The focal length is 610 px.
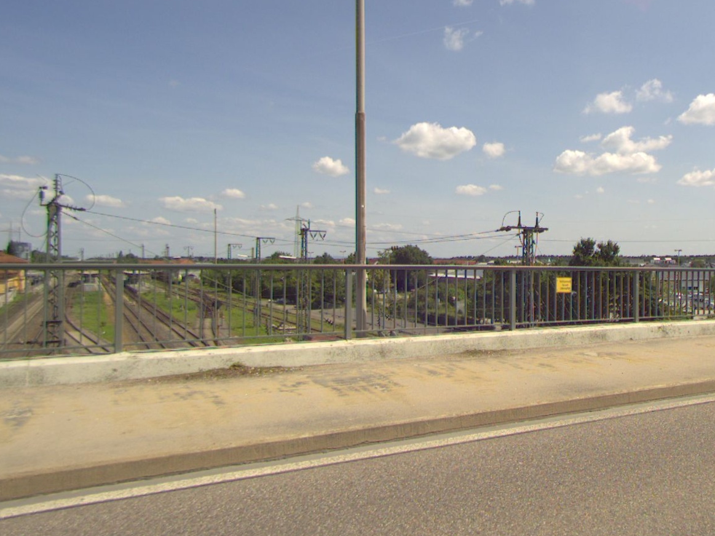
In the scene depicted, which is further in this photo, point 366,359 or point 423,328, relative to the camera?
point 423,328

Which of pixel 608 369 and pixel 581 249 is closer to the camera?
pixel 608 369

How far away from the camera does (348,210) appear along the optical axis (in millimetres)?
7962

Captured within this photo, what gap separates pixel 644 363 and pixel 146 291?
5757 mm

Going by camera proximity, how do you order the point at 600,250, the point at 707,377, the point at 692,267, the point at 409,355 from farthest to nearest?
the point at 600,250 > the point at 692,267 > the point at 409,355 > the point at 707,377

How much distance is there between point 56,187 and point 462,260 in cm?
1893

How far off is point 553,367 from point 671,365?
1427 mm

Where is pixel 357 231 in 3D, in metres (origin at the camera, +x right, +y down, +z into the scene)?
(0.03, -0.46, 8.02)

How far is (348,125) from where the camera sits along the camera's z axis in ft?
26.1

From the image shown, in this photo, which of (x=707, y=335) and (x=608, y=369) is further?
(x=707, y=335)

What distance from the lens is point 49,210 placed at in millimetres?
22543

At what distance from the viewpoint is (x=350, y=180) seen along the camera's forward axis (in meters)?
7.98

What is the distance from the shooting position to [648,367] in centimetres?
664

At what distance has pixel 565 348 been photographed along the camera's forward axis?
811cm

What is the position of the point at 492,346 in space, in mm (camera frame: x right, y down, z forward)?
(1856, 1035, 8166)

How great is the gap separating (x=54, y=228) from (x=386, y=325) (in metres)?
18.2

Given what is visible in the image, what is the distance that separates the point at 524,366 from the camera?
6905 mm

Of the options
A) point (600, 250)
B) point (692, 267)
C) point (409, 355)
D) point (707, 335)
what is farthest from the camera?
point (600, 250)

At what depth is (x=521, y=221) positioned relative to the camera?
2977 cm

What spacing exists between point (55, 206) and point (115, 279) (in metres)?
17.7

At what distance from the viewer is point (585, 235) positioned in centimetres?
5842

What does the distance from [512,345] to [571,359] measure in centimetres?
116

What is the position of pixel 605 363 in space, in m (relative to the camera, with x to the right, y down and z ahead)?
(2.95, 1.10, 6.88)
